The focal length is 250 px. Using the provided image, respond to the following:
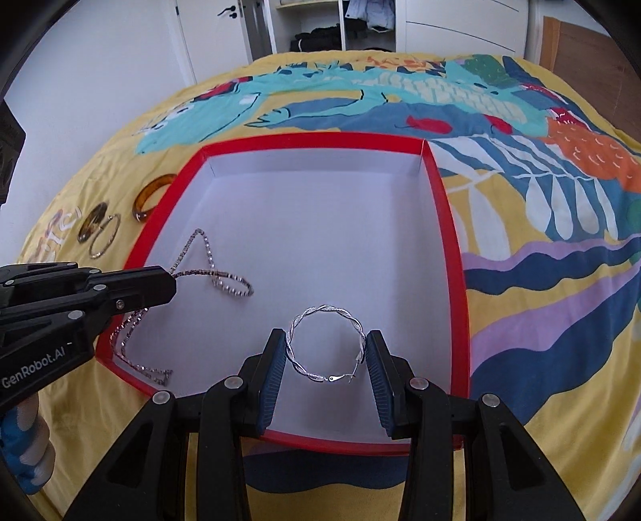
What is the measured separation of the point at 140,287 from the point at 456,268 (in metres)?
0.160

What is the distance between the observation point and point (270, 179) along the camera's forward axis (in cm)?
20.8

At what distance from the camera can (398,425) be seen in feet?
0.209

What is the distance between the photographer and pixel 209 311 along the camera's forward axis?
0.490 feet

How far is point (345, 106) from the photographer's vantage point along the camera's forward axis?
0.298 m

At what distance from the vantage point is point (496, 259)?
14.4 cm

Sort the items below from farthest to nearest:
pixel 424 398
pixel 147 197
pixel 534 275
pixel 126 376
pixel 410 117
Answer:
1. pixel 410 117
2. pixel 147 197
3. pixel 534 275
4. pixel 126 376
5. pixel 424 398

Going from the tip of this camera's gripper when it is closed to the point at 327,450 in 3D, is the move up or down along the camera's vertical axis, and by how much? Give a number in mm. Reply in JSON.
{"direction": "down", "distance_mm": 29}

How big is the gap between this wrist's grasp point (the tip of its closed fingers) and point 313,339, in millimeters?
10

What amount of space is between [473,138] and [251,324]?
0.931 ft

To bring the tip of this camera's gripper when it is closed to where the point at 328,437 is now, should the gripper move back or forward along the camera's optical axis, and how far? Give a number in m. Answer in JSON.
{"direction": "back", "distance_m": 0.023}

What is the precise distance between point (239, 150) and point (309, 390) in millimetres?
199

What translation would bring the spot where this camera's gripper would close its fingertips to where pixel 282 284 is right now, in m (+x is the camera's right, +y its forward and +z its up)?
(-0.029, 0.025, 0.029)

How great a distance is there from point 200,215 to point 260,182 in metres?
0.063

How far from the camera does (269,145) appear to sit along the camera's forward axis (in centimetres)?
18.9

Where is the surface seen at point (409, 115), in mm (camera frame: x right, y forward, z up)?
(114, 275, 216)

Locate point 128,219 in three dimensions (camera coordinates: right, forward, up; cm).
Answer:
(-24.1, 22.4, 6.5)

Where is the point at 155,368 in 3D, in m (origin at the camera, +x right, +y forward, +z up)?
(-0.115, 0.129, -0.064)

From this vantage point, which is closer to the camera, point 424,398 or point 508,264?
point 424,398

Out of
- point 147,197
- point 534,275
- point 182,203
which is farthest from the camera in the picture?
point 147,197

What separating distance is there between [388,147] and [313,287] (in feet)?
0.415

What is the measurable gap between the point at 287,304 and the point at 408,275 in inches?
2.98

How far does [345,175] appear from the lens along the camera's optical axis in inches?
7.83

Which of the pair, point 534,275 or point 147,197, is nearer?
point 534,275

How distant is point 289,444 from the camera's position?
0.077 metres

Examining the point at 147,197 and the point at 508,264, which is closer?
the point at 508,264

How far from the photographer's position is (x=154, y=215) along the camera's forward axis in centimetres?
15.2
